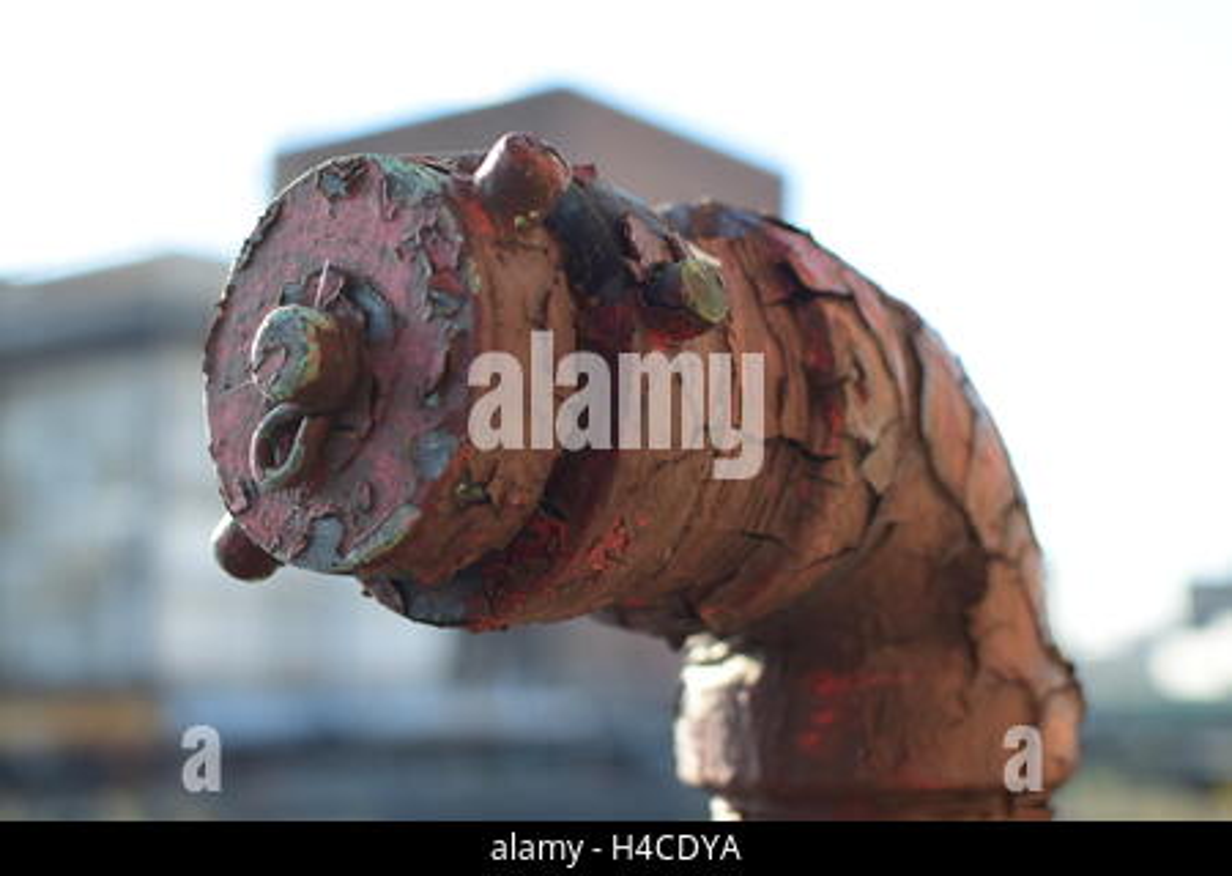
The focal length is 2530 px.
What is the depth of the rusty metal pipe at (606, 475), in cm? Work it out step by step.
Opposite edges: (226, 282), (1085, 706)
True size ≈ 22.4 cm
Size in the image = √((1085 − 226)² + (706 − 282)²) = 958 px
Depth = focal length × true size / size in the image = 2530 × 22.4 / 958 = 59.2 cm
